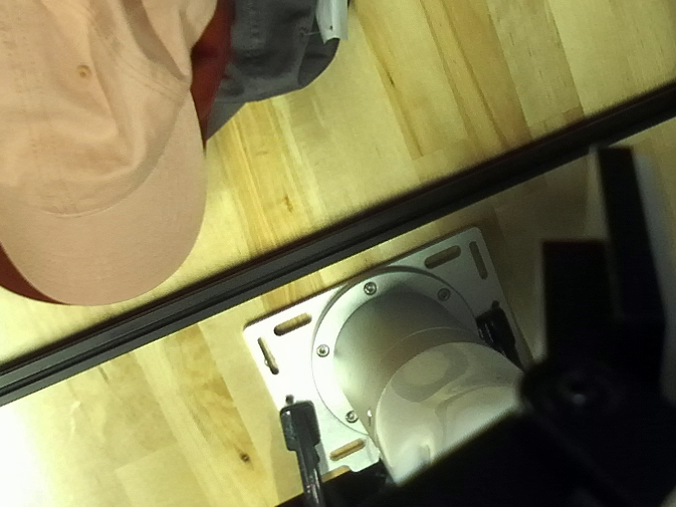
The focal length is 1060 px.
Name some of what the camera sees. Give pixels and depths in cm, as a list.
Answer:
- pink cap [30, 34]: 55.5 cm

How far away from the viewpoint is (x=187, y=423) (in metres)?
0.753

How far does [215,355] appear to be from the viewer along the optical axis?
748 millimetres

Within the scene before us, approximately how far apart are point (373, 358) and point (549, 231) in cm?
21.2

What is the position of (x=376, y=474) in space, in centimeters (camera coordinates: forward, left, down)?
(78.7, -3.0, 16.3)

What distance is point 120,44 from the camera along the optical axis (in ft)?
1.817

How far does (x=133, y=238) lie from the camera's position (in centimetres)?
62.8

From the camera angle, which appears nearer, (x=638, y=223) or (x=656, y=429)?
(x=656, y=429)

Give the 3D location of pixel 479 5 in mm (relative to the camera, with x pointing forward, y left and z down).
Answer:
(729, -99, -172)

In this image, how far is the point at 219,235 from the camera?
72.1 centimetres

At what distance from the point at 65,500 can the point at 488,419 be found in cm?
37.3

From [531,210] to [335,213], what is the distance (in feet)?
0.479

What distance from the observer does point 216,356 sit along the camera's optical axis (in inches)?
29.46

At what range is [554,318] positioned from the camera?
0.119 metres

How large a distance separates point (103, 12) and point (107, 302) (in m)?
0.181

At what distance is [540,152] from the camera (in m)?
0.748

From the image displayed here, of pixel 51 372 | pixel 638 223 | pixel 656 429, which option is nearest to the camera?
pixel 656 429

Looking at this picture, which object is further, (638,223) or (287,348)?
(287,348)
